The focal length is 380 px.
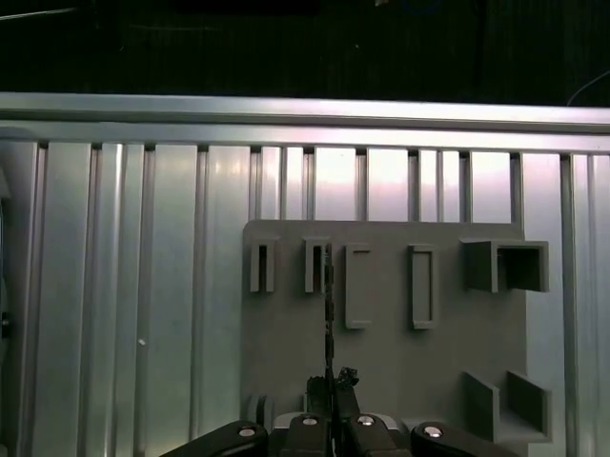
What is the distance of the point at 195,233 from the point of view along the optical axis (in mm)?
277

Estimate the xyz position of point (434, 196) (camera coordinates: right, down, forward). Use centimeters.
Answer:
(9.8, -2.8, 28.4)

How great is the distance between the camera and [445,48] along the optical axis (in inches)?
44.23

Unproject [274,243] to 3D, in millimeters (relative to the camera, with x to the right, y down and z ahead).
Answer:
(-20, 6, 250)

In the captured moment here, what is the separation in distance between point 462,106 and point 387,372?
208mm

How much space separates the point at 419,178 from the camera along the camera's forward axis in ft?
0.93

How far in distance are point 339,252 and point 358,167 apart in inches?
2.67

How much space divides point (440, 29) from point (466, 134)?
3.415 feet

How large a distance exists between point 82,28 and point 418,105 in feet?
3.94

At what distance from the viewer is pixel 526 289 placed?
25.5 centimetres

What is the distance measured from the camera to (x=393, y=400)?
269mm

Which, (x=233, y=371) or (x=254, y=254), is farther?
(x=233, y=371)

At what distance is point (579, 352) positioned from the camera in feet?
0.92

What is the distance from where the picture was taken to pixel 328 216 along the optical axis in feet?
0.92

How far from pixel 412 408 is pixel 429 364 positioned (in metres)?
0.03

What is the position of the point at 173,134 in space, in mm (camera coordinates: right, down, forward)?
(-96, -74, 280)

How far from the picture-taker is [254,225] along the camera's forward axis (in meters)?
0.27

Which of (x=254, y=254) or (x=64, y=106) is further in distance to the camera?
(x=64, y=106)

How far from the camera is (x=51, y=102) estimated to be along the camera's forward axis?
276 mm

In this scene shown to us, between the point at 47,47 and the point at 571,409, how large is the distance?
1422mm
